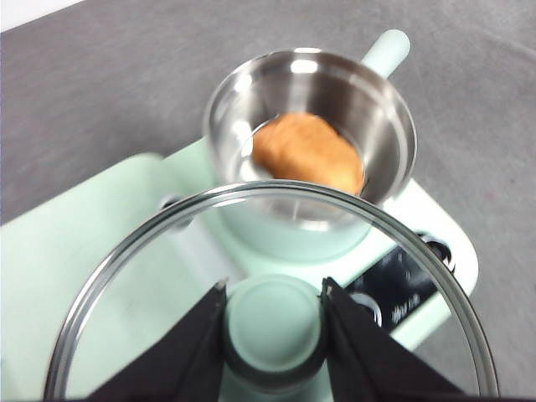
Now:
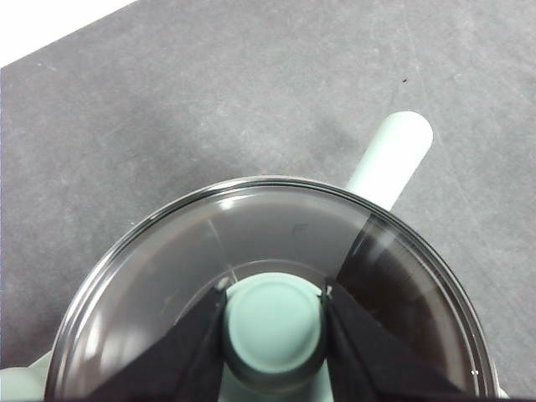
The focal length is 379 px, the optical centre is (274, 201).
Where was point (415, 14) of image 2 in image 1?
out of view
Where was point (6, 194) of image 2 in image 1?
[104, 82]
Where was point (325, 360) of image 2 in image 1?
on the gripper
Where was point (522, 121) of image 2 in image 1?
[479, 68]
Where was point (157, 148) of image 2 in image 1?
[214, 62]
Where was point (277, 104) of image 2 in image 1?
[302, 40]
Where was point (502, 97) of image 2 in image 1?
[466, 51]
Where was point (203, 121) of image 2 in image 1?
[247, 46]
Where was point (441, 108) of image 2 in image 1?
[422, 54]
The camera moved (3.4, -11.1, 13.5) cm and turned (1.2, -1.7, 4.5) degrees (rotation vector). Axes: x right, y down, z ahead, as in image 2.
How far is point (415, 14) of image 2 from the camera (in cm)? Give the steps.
Same point in image 1: out of view, so can't triangulate
Depth ~ 44.0 cm
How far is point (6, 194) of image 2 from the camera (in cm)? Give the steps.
Same point in image 1: (104, 82)
Lens distortion: small
Corrected for the turn = (104, 82) rotated by (-1.2, 1.7, -4.5) degrees = (110, 105)
Disparity in x = 110 - 6 = 104 px
Pixels from centre = 110 - 274 = -164 px
Depth = (focal length * move right - pixels from centre * move ahead) / disparity = (379 * 3.4 - (-164) * 13.5) / 104 = (1288.6 - (-2214)) / 104 = 3502.6 / 104 = 33.7 cm
